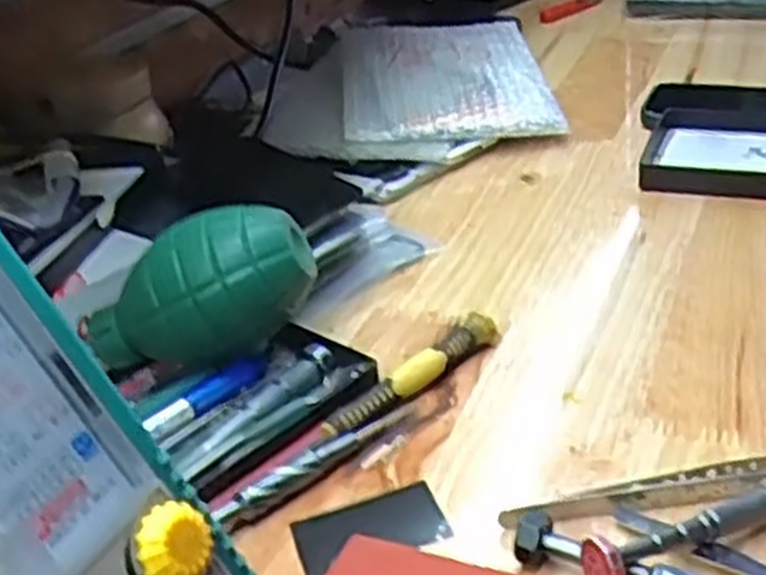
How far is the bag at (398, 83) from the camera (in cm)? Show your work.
Edge pixels: (263, 135), (567, 122)
Physical size across the view ~ 22.7 cm
Size in pixels = sqrt((567 - 263)**2 + (135 - 122)**2) = 304 px
Focal length ~ 960 px
Distance from the camera = focal length * physical size / size in pixels = 960 * 22.7 / 304 = 71.7 cm
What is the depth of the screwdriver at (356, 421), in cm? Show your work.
Edge pixels: (224, 525), (494, 321)
Physical size across the view ~ 13.6 cm
Size in pixels = sqrt((494 - 224)**2 + (525 - 321)**2) = 338 px
Distance from the camera = focal length * physical size / size in pixels = 960 * 13.6 / 338 = 38.6 cm
